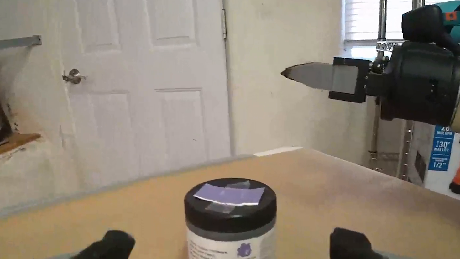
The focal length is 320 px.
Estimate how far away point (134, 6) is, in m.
1.26
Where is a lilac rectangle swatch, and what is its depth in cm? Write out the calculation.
Pixel: (236, 196)
Opposite edges: (195, 192), (260, 197)
Size in pixels = √((260 − 195)² + (197 − 192)²) = 65 px
True size ≈ 5.2 cm
Depth = focal length × true size ÷ size in pixels = 320 × 5.2 ÷ 65 = 25.6 cm
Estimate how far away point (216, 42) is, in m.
1.22
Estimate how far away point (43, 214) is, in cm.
38.8
